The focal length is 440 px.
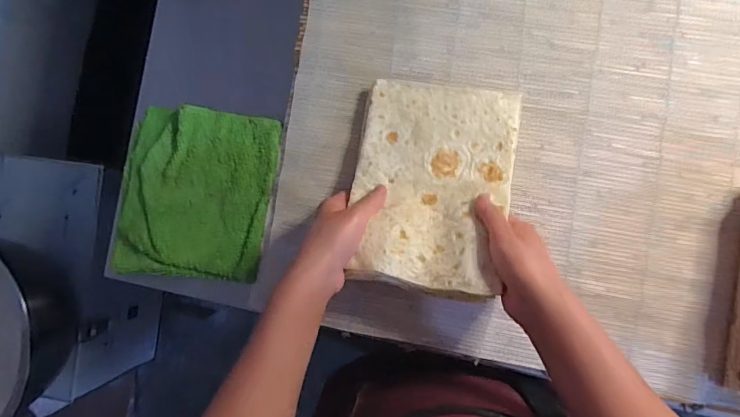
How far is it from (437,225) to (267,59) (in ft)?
1.646

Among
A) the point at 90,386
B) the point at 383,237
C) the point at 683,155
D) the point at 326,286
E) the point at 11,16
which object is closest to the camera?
the point at 326,286

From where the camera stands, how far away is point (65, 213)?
0.831 metres

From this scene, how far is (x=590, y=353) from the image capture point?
1.154 ft

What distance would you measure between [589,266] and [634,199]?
0.297 ft

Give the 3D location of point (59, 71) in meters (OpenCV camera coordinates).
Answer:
(-0.869, -0.382, 1.234)

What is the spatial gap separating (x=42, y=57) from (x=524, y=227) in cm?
134.8

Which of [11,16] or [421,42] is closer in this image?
[421,42]

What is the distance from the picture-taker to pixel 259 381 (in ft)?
1.143

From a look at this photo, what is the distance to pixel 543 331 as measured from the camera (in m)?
0.375

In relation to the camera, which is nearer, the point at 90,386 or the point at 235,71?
the point at 235,71

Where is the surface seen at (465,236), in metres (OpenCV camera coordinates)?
(0.096, 0.028, 0.444)

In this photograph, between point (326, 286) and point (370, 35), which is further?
point (370, 35)

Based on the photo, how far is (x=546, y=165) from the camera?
0.505 metres

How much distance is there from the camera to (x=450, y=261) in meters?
0.438

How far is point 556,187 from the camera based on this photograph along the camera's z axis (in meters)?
0.503

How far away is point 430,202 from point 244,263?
0.237 meters

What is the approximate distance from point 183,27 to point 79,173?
1.332ft

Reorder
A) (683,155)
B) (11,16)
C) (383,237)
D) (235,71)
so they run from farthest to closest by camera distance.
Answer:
1. (11,16)
2. (235,71)
3. (683,155)
4. (383,237)

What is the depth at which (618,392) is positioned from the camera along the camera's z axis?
13.31 inches

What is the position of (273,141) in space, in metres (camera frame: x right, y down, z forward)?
(-0.117, -0.082, 0.536)

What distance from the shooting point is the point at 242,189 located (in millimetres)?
542

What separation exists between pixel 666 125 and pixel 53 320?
97.6cm
